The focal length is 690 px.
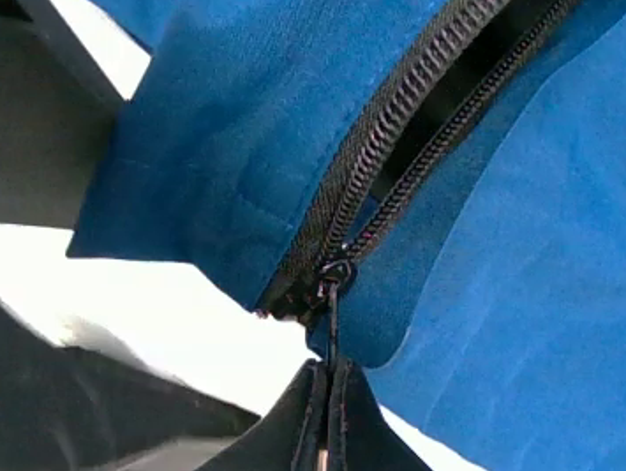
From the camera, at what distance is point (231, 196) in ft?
0.468

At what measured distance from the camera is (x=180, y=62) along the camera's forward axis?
134 millimetres

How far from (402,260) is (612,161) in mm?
89

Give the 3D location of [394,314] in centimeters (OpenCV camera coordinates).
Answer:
(2.1, 2.1, 17.4)

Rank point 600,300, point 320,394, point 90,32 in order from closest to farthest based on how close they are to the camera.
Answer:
point 320,394 → point 600,300 → point 90,32

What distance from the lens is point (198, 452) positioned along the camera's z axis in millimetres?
109

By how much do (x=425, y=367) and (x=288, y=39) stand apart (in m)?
0.128

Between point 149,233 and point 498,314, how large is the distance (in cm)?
12.7

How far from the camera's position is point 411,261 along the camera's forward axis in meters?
0.178

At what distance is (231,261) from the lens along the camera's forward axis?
147mm

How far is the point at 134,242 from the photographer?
0.151 meters

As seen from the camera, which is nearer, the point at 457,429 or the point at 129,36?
the point at 457,429

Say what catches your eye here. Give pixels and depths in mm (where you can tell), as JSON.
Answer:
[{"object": "zipper", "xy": [468, 76]}, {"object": "slider", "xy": [332, 279], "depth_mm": 143}]

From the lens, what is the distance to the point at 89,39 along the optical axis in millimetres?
305

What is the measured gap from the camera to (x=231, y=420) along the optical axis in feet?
0.397

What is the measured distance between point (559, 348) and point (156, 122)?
167mm

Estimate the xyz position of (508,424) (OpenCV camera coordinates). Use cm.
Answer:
(7.2, 6.9, 23.8)

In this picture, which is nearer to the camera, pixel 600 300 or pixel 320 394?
pixel 320 394
